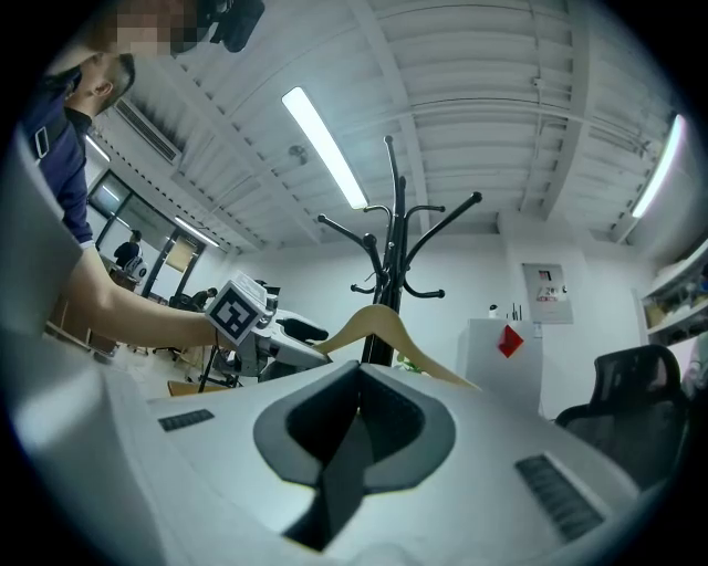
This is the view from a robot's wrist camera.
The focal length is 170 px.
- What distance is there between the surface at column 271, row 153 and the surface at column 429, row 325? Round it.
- 253 cm
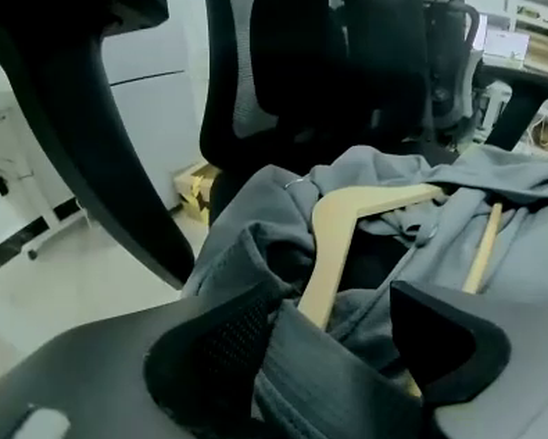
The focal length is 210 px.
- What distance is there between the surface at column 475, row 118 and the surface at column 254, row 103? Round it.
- 134 cm
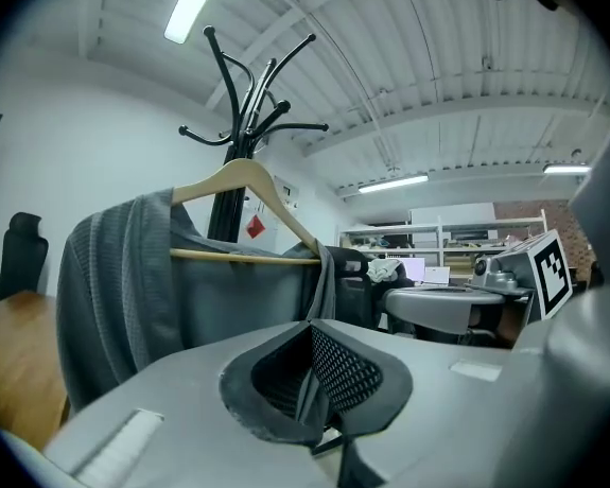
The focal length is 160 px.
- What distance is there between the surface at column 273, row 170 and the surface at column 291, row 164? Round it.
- 37 cm
